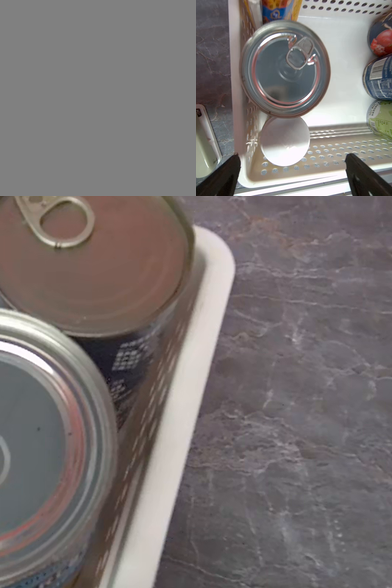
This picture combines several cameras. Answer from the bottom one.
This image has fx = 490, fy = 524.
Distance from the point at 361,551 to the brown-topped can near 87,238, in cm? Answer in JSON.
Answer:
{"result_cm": 19.3}
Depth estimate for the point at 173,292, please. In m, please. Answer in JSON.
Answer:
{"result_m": 0.181}
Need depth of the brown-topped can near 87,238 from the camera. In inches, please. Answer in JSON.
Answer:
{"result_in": 7.1}
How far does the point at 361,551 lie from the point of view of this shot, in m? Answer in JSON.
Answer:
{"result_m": 0.275}
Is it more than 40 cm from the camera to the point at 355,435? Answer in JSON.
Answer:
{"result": false}
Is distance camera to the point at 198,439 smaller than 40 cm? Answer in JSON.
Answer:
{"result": true}
